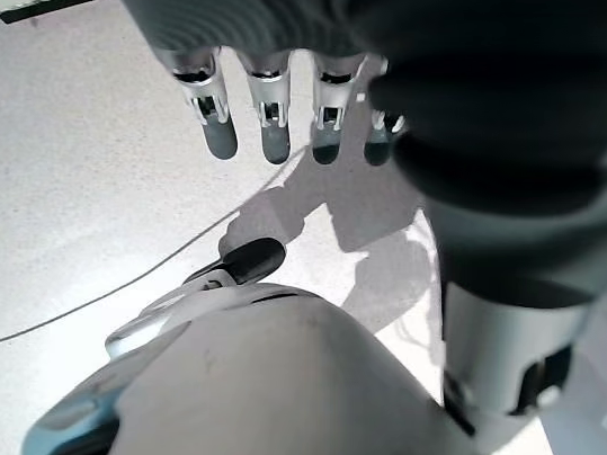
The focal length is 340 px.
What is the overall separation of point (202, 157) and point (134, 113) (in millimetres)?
140

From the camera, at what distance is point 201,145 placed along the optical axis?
678mm

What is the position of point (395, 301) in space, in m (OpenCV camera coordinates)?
(0.200, 0.161, 0.747)

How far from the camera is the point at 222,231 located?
2.200 feet

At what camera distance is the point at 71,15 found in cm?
64.6

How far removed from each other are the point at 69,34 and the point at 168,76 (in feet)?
0.577

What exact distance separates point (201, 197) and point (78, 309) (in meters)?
0.289

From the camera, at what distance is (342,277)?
0.726 meters

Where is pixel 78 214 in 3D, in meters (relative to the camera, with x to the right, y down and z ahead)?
(-0.399, -0.022, 0.611)

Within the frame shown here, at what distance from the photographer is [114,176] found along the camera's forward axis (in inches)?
24.93

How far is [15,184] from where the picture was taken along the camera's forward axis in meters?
0.594

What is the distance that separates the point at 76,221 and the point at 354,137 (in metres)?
0.555

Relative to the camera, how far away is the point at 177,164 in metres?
0.663

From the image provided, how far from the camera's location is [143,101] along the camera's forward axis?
2.169 feet

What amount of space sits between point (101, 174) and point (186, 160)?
0.148 m

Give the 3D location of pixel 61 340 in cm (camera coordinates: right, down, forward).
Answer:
(-41.6, 19.5, 57.6)

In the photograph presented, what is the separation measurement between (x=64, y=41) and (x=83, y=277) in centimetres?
42.1

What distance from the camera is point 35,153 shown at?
0.607 metres
